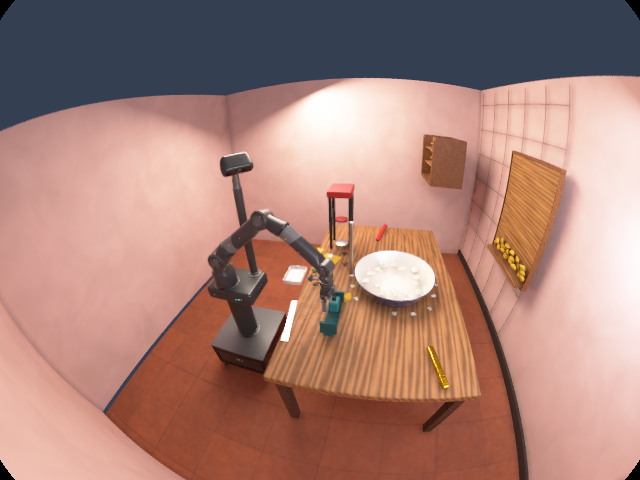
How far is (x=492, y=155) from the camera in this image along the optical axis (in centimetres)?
192.3

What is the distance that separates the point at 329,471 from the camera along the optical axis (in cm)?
94.3

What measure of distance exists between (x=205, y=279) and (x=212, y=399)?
1.637 m

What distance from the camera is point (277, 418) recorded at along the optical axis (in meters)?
1.298

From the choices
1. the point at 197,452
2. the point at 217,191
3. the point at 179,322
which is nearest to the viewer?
the point at 197,452

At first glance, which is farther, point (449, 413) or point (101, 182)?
point (101, 182)

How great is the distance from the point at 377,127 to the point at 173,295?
117.77 inches

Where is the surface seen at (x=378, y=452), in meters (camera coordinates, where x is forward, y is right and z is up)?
(1.033, 0.377, -1.368)

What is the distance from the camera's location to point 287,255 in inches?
126.26

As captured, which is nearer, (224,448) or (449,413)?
(449,413)

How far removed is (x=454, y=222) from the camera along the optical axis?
9.161ft

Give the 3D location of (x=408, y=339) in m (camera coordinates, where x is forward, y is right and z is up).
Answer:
(1.101, 0.468, -0.526)

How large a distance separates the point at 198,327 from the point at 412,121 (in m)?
3.257

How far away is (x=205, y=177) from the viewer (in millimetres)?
2565

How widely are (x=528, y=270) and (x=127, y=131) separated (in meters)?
3.342

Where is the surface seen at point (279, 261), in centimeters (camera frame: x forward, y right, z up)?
(308.4, -54.0, -28.7)

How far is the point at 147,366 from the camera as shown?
155.2cm

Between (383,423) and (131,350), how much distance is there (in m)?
2.232

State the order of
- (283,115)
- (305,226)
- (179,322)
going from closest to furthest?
(179,322)
(283,115)
(305,226)

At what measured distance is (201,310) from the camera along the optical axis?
2272 millimetres

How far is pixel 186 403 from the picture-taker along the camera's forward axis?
1.316 m

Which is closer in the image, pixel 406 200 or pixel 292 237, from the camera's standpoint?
pixel 292 237

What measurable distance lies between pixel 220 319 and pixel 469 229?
124.73 inches
